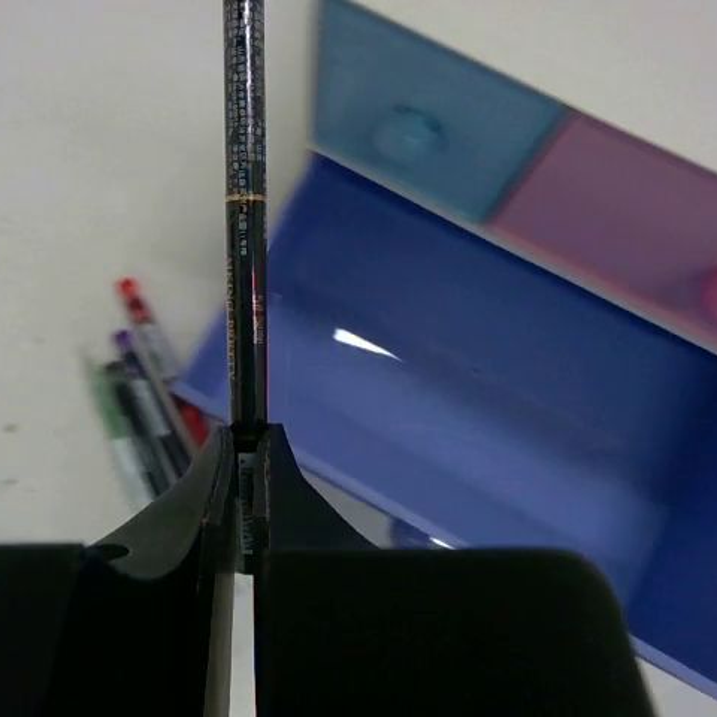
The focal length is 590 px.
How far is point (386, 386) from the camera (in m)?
0.294
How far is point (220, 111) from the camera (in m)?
0.331
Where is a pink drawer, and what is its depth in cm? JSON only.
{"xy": [640, 220], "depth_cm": 18.0}
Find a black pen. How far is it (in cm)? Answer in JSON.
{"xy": [156, 459], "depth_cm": 28.6}
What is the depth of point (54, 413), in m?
0.297
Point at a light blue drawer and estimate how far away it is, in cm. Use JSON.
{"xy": [441, 127], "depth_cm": 18.7}
